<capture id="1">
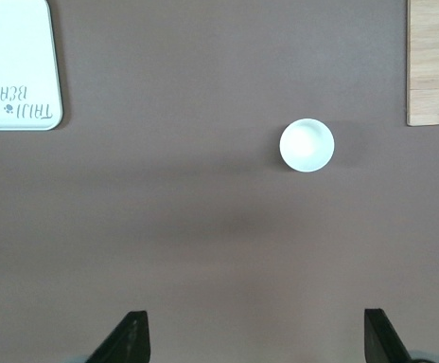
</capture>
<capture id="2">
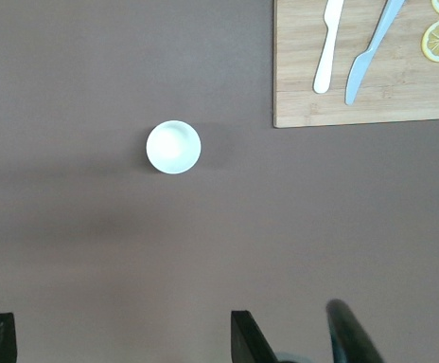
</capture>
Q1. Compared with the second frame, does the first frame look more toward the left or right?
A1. left

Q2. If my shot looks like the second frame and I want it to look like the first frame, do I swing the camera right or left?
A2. left

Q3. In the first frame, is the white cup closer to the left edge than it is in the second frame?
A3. no

